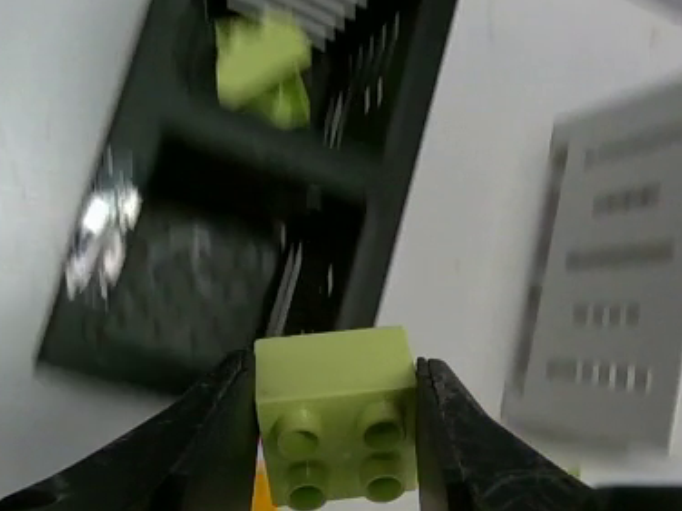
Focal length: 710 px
Which of the two, the point at (316,379) or the point at (126,352), is further from the camera? -> It would be the point at (126,352).
Farther one, the point at (369,49) or the point at (182,91)? -> The point at (369,49) is further away.
Distance of the point at (48,285) from camera < 0.6m? Write 1 for yes and 0 for no. -> 1
How much is the distance from the point at (369,49) to the point at (126,352)? [metres] A rough figure will do. -> Just about 0.17m.
